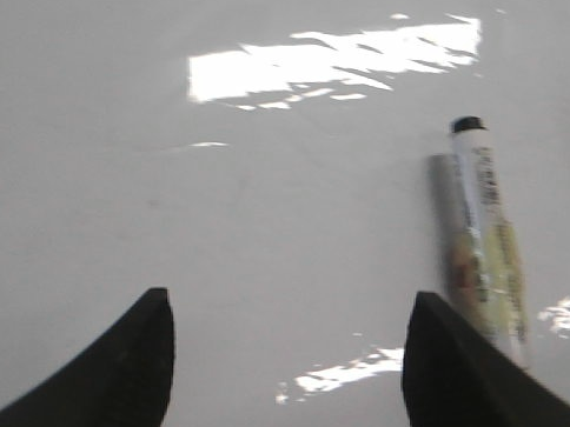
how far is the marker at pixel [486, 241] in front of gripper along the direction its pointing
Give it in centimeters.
It's 13.0 centimeters.
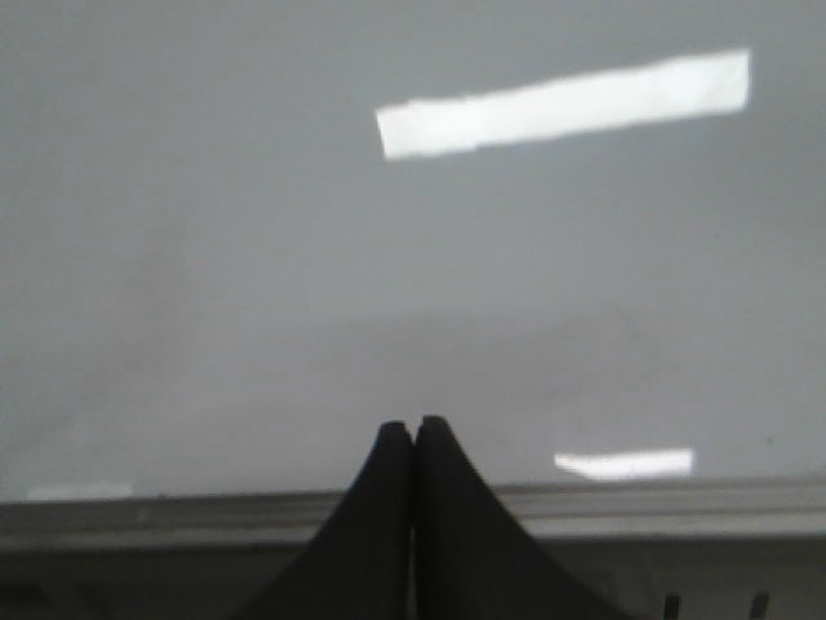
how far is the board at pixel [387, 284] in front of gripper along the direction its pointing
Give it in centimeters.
It's 12.4 centimeters.
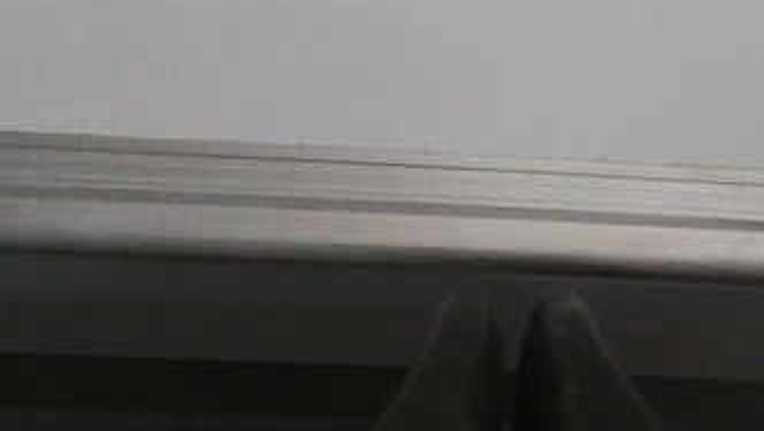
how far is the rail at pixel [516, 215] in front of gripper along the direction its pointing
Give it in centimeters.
It's 8.2 centimeters.
